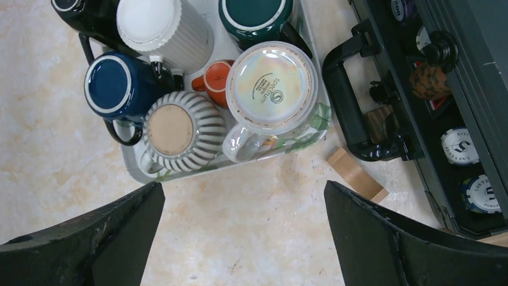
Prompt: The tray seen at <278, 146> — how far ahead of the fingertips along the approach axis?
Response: Around 15.4 centimetres to go.

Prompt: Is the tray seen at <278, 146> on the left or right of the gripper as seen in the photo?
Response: Right!

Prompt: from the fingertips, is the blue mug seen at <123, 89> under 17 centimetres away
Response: no

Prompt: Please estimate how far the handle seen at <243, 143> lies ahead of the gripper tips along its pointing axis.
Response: Roughly 10.3 centimetres.

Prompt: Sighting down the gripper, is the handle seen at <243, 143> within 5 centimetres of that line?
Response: no

